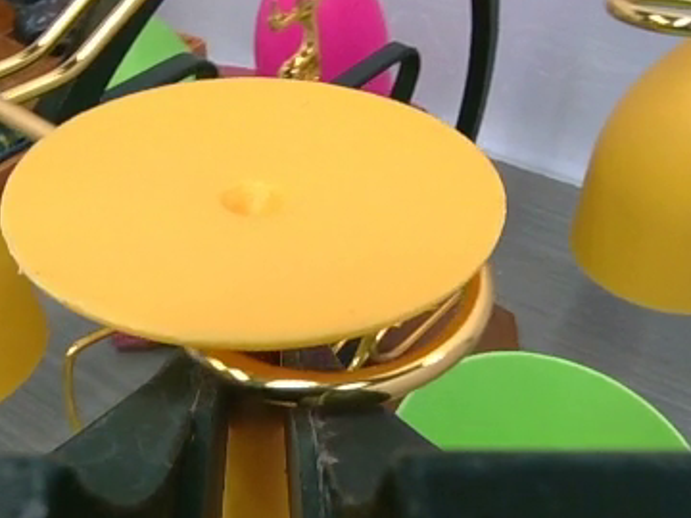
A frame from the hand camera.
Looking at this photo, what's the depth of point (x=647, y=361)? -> From the viewpoint of this photo, point (x=647, y=361) is 0.44 meters away.
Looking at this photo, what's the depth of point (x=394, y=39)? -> From the viewpoint of this photo, point (x=394, y=39) is 0.60 meters away.
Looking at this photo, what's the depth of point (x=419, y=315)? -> From the viewpoint of this photo, point (x=419, y=315) is 0.11 meters away.
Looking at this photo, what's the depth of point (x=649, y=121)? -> From the viewpoint of this photo, point (x=649, y=121) is 0.30 meters away.
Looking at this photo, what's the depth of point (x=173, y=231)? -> From the viewpoint of this photo, point (x=173, y=231) is 0.10 meters away.
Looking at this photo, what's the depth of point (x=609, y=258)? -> From the viewpoint of this photo, point (x=609, y=258) is 0.33 meters away.
